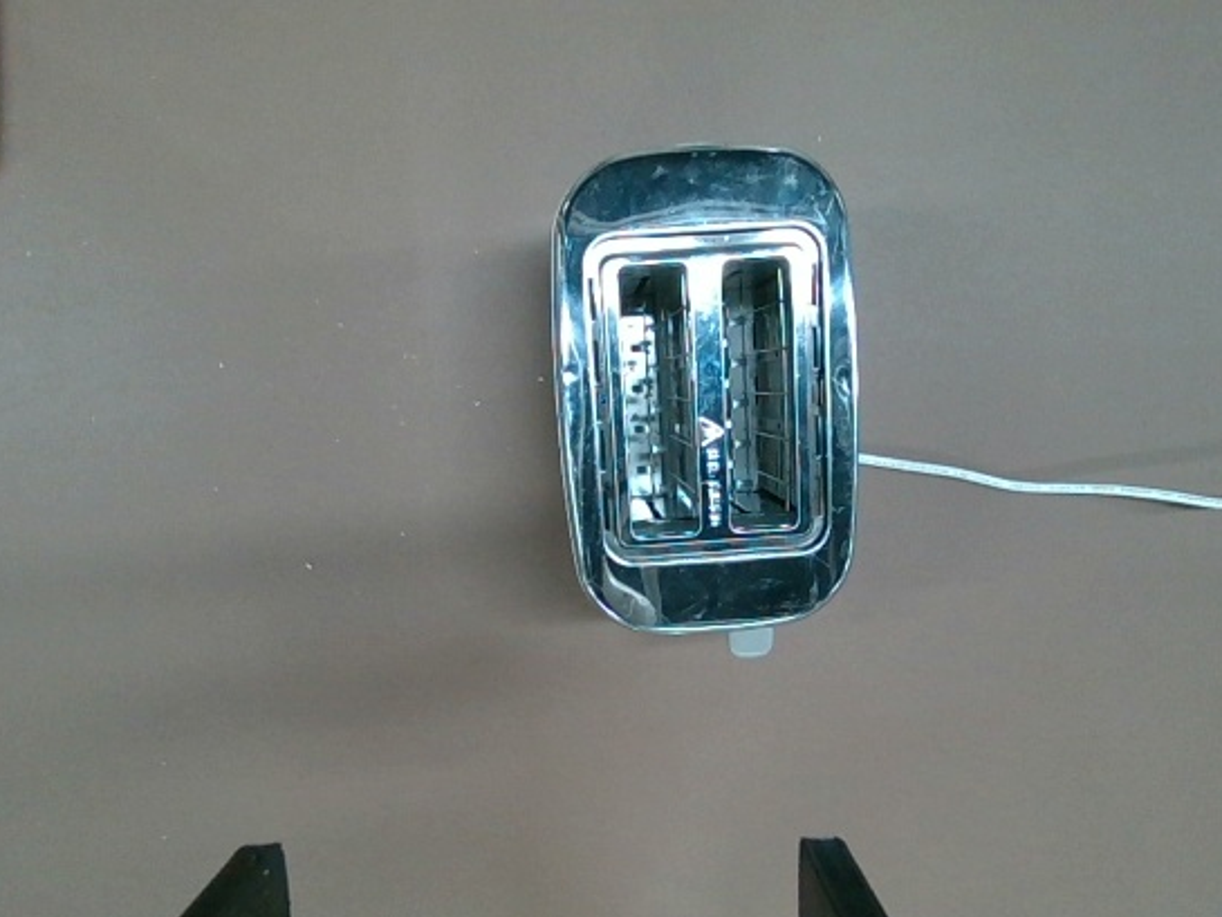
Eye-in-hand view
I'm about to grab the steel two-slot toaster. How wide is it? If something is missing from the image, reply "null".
approx. 0.153 meters
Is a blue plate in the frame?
no
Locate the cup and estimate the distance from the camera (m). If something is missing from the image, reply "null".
null
